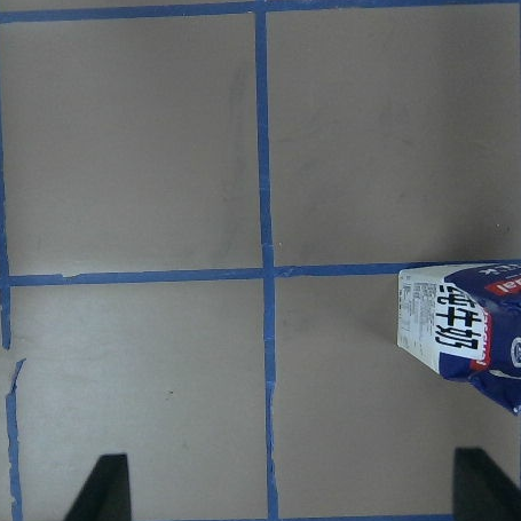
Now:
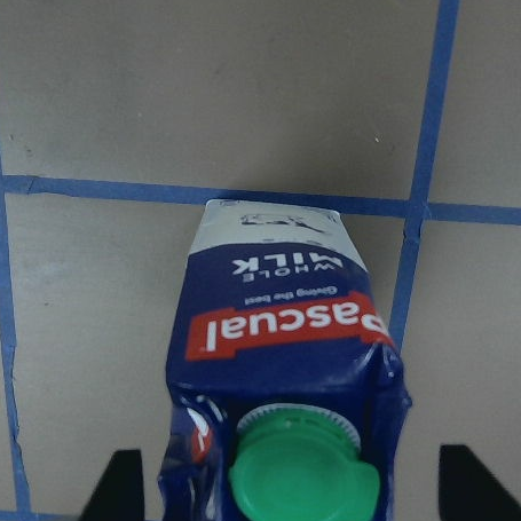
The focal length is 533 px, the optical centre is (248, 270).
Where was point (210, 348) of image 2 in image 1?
[506, 291]
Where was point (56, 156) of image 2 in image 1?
[307, 252]
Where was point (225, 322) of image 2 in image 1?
[504, 284]
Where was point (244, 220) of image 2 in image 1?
[451, 266]
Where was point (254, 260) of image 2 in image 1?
[491, 269]
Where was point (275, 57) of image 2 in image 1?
[434, 185]
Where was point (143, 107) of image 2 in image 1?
[359, 219]
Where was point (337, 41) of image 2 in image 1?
[468, 174]
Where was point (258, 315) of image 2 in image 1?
[518, 279]
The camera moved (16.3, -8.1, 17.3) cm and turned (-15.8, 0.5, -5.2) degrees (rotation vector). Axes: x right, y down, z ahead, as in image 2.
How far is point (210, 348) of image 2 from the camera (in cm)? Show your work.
In image 1: (506, 291)
Lens distortion: small
Without the rotation = (506, 291) rotated by (15.8, -0.5, 5.2) degrees = (509, 166)
Parallax in x = 509 - 210 = 299 px
Pixels from centre = 509 - 248 = 261 px
Depth = (focal length · move right - pixels from centre · move ahead) / parallax = (533 · 16.3 - 261 · 17.3) / 299 = (8687.9 - 4515.3) / 299 = 4172.6 / 299 = 14.0 cm
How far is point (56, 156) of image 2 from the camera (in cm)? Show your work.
In image 1: (307, 252)
Lens distortion: small
Without the rotation = (307, 252) rotated by (15.8, -0.5, 5.2) degrees = (313, 105)
Parallax in x = 313 - 56 = 257 px
Pixels from centre = 313 - 248 = 65 px
Depth = (focal length · move right - pixels from centre · move ahead) / parallax = (533 · 16.3 - 65 · 17.3) / 257 = (8687.9 - 1124.5) / 257 = 7563.4 / 257 = 29.4 cm
